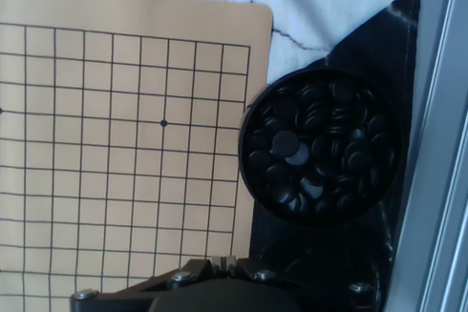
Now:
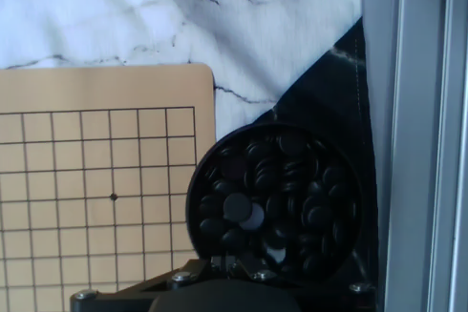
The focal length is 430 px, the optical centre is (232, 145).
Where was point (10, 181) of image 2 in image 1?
[66, 96]
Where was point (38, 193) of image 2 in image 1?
[92, 111]
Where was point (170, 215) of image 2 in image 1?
[214, 146]
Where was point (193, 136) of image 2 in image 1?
[245, 75]
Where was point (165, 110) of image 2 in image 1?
[223, 46]
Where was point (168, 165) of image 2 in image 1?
[218, 99]
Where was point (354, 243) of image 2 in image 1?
[387, 189]
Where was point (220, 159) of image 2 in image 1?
[275, 97]
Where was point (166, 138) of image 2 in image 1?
[220, 74]
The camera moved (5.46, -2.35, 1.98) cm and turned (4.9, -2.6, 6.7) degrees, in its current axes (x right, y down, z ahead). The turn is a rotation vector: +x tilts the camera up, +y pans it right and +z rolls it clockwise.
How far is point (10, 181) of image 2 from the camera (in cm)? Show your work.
In image 1: (66, 96)
Lens distortion: small
Without the rotation = (66, 96) rotated by (-4.9, 2.6, -6.7) degrees = (86, 152)
Disparity in x = 86 - 10 = 76 px
Pixels from centre = 86 - 232 = -146 px
Depth = (focal length * move right - pixels from centre * move ahead) / disparity = (430 * 5.46 - (-146) * 1.98) / 76 = (2347.8 - (-289.08)) / 76 = 2636.88 / 76 = 34.7 cm
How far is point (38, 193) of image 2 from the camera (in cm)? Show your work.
In image 1: (92, 111)
Lens distortion: small
Without the rotation = (92, 111) rotated by (-4.9, 2.6, -6.7) degrees = (113, 163)
Disparity in x = 113 - 38 = 75 px
Pixels from centre = 113 - 232 = -119 px
Depth = (focal length * move right - pixels from centre * move ahead) / disparity = (430 * 5.46 - (-119) * 1.98) / 75 = (2347.8 - (-235.62)) / 75 = 2583.42 / 75 = 34.4 cm
